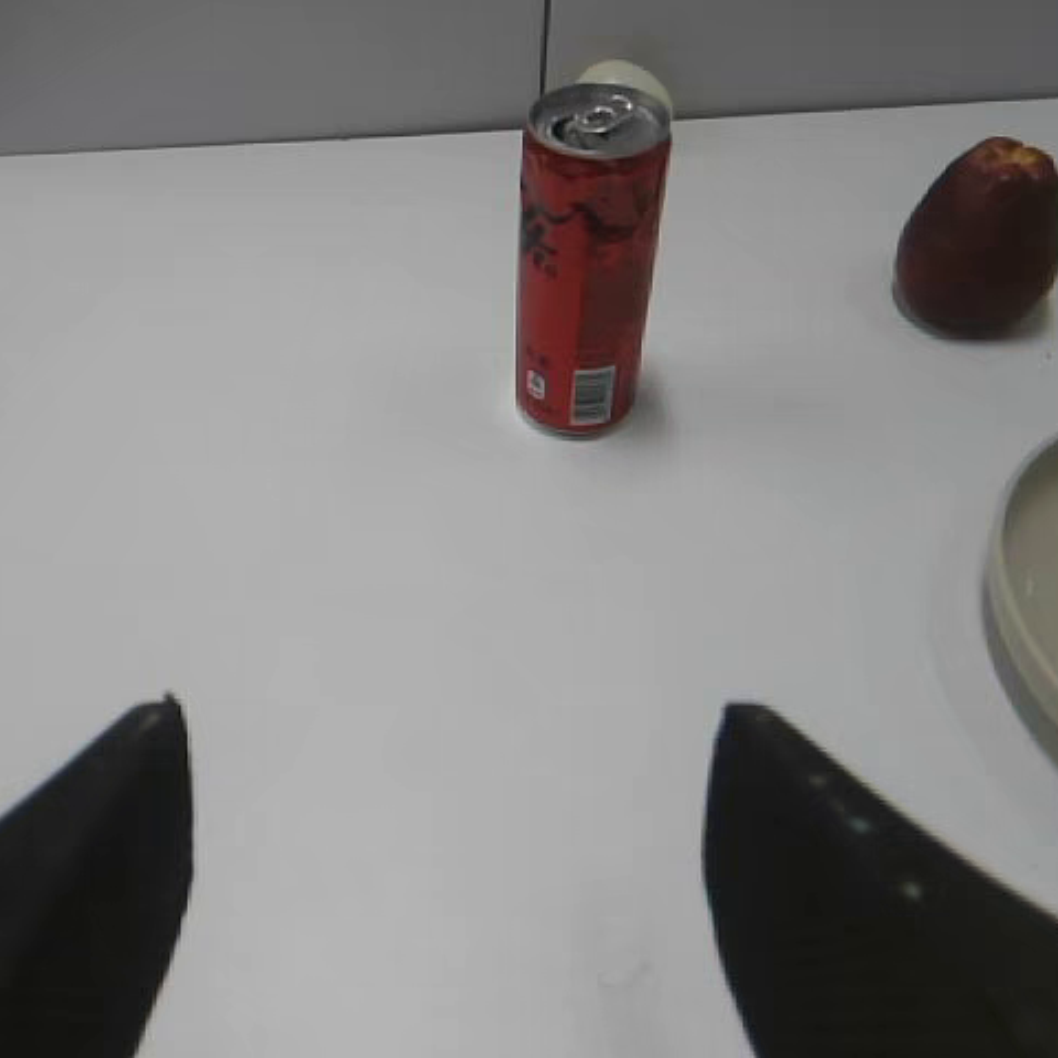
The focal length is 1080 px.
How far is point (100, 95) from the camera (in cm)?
65.5
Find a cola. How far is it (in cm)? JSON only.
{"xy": [589, 261], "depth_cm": 42.4}
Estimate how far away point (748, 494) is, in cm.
47.0
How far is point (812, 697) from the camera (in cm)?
40.0
